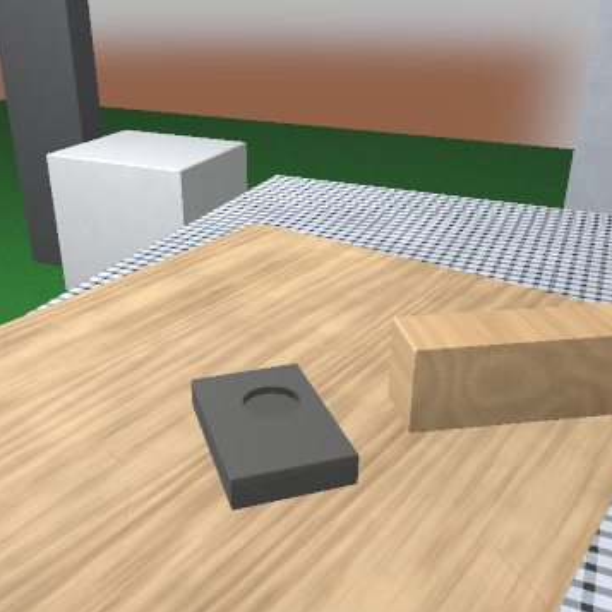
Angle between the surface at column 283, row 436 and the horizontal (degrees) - 0°
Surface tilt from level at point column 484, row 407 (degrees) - 90°
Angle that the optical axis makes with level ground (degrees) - 25°
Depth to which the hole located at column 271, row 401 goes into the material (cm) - 0.5 cm
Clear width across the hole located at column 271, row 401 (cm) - 3.1 cm
